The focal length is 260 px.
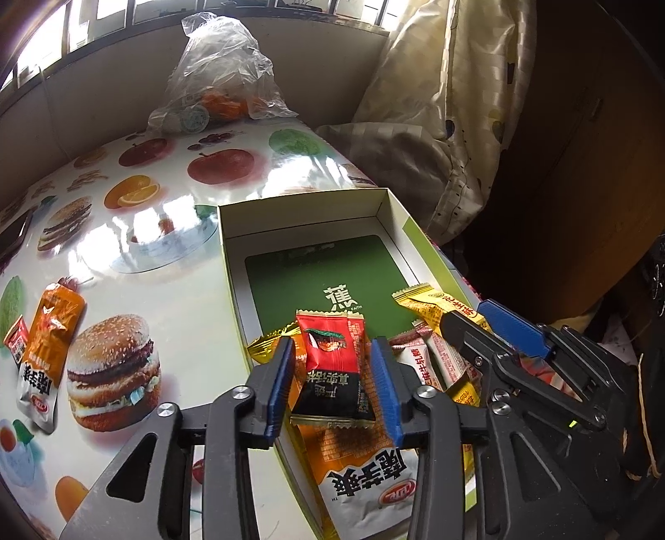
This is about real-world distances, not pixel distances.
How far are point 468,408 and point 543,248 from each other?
2.627ft

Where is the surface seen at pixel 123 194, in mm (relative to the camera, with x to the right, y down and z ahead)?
(-239, -98, 211)

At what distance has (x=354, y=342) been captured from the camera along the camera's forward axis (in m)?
0.129

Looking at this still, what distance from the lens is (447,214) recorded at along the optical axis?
0.499 metres

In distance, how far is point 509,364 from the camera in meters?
0.088

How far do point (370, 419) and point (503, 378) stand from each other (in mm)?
62

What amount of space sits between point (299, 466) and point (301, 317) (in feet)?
0.264

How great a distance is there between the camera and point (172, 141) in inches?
11.29

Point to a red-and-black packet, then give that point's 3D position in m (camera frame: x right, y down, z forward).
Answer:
(333, 369), at (0.001, 0.041, 0.111)

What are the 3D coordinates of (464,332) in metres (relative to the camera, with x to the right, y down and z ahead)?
(0.072, 0.029, 0.123)

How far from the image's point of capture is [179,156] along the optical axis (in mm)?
264

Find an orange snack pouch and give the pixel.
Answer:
(43, 357)

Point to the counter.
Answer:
(174, 266)

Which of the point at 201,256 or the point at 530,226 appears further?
the point at 530,226

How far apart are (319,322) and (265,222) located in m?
0.099

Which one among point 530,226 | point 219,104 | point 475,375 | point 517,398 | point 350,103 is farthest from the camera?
point 530,226

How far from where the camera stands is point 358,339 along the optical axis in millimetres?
132

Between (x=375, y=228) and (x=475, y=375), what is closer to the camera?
(x=475, y=375)

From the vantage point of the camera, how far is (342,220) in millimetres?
226

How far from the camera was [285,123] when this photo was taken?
0.352 m

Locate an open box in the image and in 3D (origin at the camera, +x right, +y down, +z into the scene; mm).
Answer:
(299, 208), at (-25, -56, 198)
